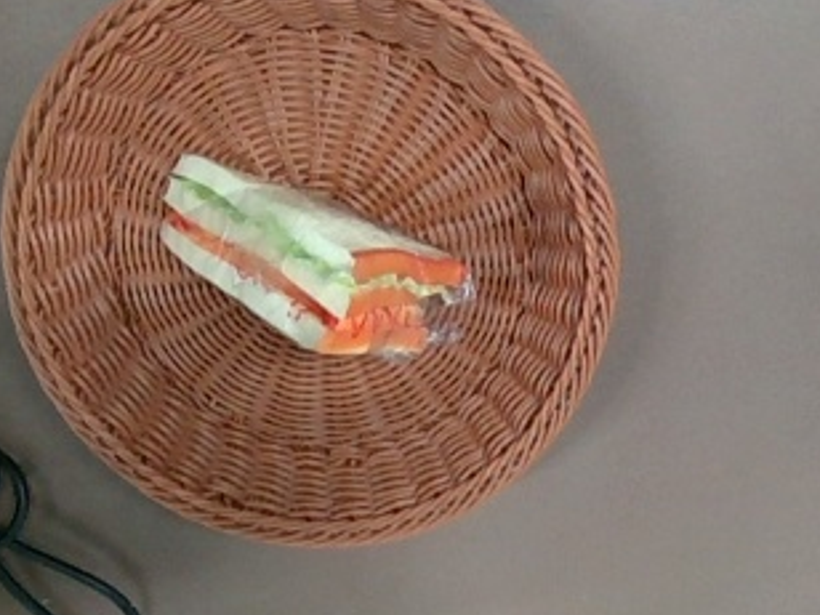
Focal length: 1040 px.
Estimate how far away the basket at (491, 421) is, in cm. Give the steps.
True size ~ 29.2 cm
Edges: (1, 246), (616, 246)
Size in the image = 616 - 1 = 615 px
Depth = focal length * true size / size in the image = 1040 * 29.2 / 615 = 49.4 cm
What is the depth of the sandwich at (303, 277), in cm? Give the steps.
True size ~ 5.9 cm
Edges: (281, 330), (333, 207)
Size in the image = sqrt((333 - 281)**2 + (330 - 207)**2) = 134 px
Depth = focal length * true size / size in the image = 1040 * 5.9 / 134 = 45.8 cm
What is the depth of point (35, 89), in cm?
46.4
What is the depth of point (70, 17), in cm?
50.2
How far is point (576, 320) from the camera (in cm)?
50.2
